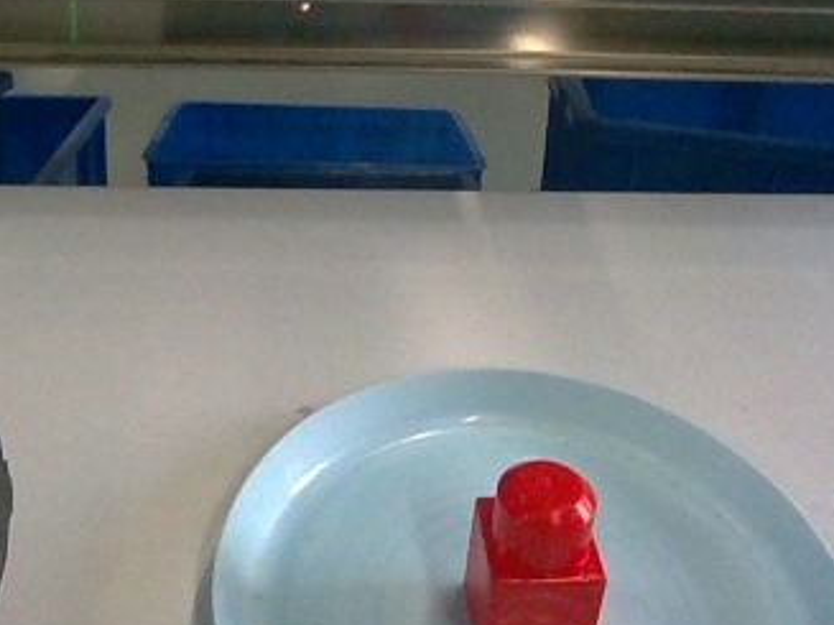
Input: Align with the pale blue plate @ (325, 598): left or right?
Output: Left
Input: In which lateral direction, left or right, does the red block @ (534, 570) sit relative to the gripper?
Output: Right
Input: I'm the arm. In my wrist camera, how far is the red block @ (534, 570) above or below where I'm pointing?
Output: Down by 0.149 meters
